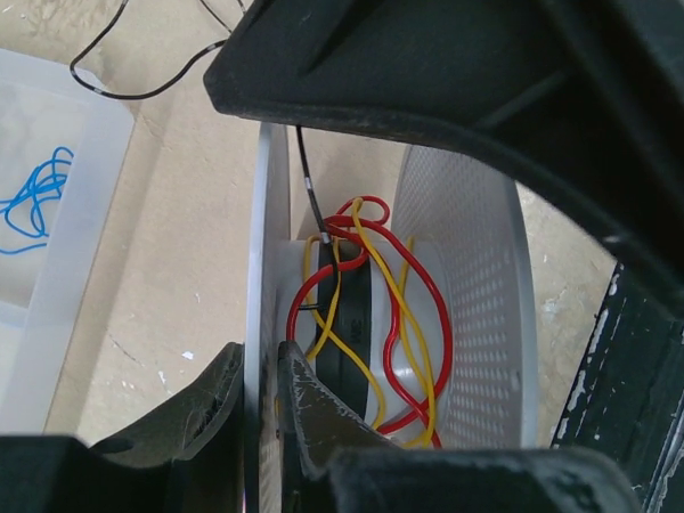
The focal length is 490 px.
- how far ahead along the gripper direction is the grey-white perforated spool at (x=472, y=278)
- The forward offset of the grey-white perforated spool at (x=472, y=278) from the gripper's fingertips along the approach axis is 14 mm.
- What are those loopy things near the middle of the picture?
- They are red and yellow cords, tangled together.
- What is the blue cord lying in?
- a pale plastic tray
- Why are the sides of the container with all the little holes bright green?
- They aren't green; the sides with the little holes are grey-white.
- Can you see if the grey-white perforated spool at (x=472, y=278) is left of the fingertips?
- nope
